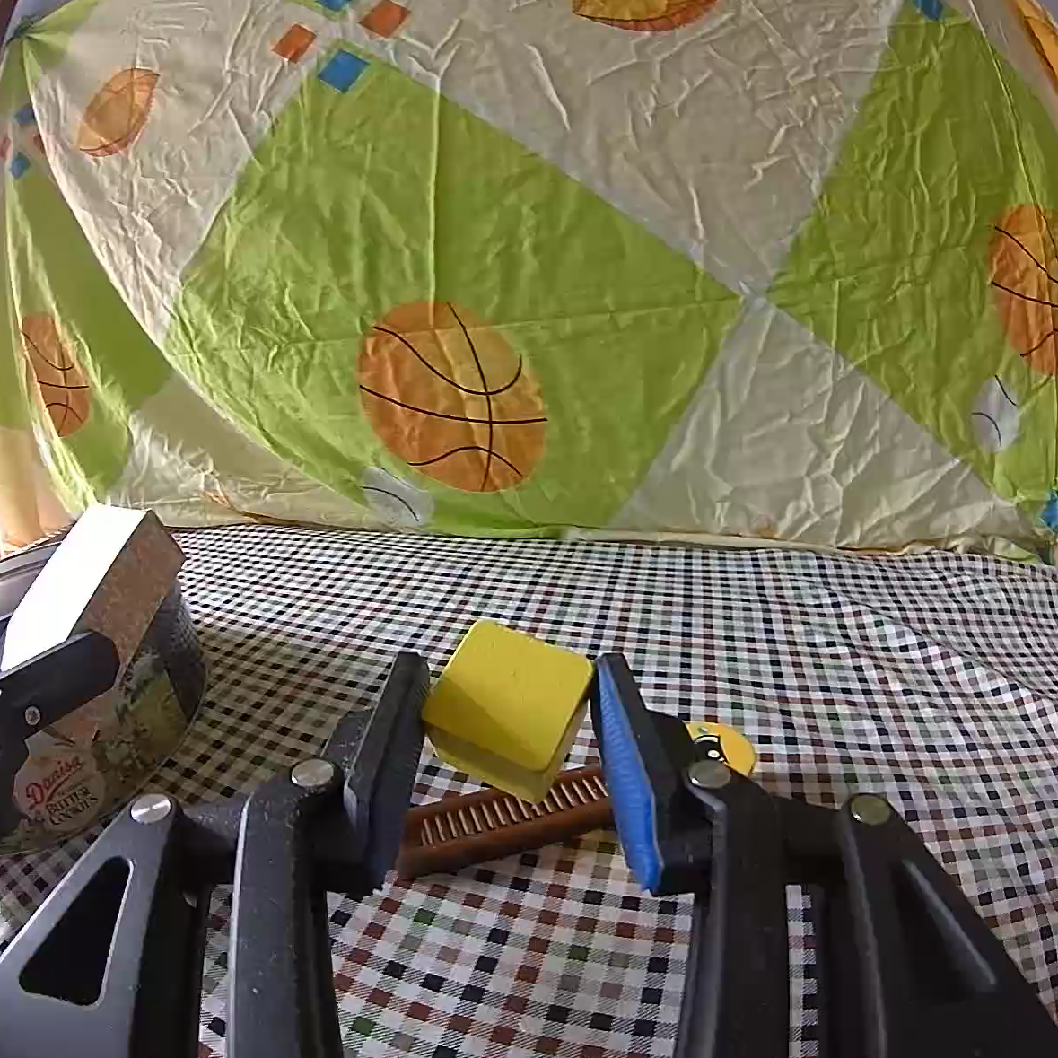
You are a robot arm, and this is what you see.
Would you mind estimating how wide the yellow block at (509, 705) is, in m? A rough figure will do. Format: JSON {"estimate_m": 0.03}
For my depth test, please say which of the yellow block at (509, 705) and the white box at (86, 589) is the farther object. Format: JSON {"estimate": "white box"}
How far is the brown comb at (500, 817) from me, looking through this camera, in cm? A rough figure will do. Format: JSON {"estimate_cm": 19}
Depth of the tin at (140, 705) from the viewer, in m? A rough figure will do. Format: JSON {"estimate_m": 0.20}
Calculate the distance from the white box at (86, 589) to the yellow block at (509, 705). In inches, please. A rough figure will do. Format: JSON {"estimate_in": 5}
